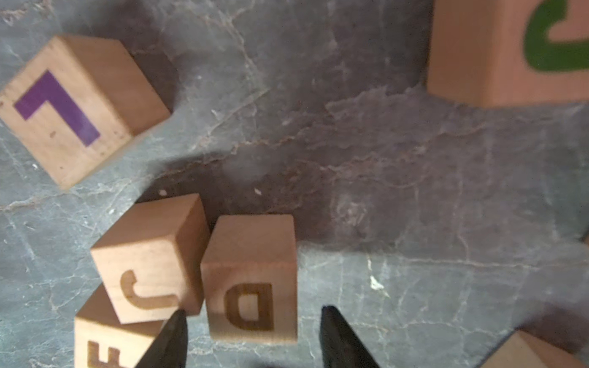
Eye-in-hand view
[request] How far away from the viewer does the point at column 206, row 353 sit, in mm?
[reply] 141mm
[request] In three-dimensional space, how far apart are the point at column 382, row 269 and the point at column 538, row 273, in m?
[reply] 0.059m
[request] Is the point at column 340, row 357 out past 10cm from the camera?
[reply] nope
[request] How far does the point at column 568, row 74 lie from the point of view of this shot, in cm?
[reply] 7.2cm
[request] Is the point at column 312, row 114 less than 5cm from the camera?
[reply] nope
